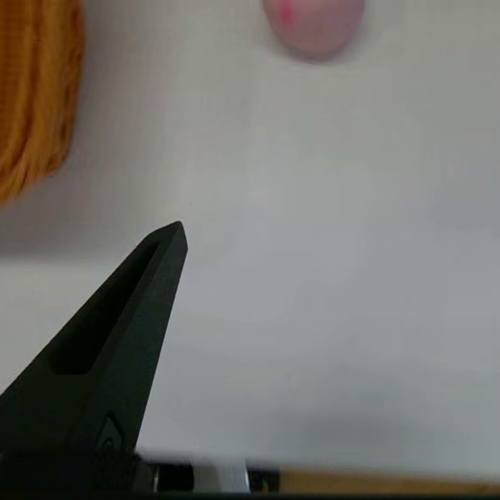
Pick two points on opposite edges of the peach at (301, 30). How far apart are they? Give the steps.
Physical span ≈ 5.5 cm
Edges: (271, 30), (357, 30)
Span in the image = 357 - 271 = 86 px
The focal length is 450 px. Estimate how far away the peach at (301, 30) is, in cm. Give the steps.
Distance = focal length × physical span / span in the image = 450 × 5.5 / 86 = 28.8 cm
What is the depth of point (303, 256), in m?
0.29
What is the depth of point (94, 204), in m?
0.29
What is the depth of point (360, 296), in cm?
29.3
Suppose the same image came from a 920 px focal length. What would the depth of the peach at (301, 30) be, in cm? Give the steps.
Distance = focal length × physical span / span in the image = 920 × 5.5 / 86 = 58.8 cm
